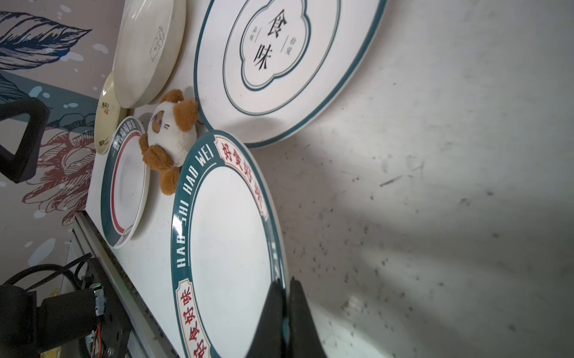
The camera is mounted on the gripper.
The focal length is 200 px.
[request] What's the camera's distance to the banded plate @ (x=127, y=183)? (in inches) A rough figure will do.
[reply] The camera is 12 in from the banded plate @ (x=127, y=183).
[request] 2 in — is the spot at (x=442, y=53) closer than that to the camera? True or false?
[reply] false
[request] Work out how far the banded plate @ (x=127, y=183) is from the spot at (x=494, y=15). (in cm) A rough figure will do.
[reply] Around 41 cm.
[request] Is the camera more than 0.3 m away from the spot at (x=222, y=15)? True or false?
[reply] false
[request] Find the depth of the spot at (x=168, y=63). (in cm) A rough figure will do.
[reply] That's 25 cm.
